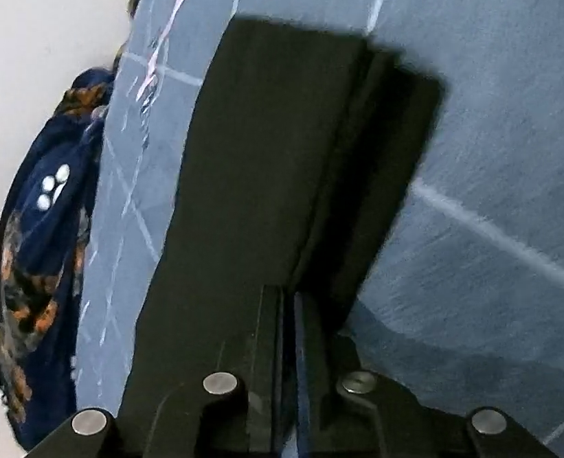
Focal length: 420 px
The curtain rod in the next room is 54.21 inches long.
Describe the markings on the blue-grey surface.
It has pale, whitish lines running across it in different directions.
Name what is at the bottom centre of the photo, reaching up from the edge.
Black gripper jaws
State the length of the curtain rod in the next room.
The curtain rod in the next room is 54.21 inches long.
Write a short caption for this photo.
Gripper over folded dark fabric
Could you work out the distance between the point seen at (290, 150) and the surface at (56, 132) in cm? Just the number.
60.1
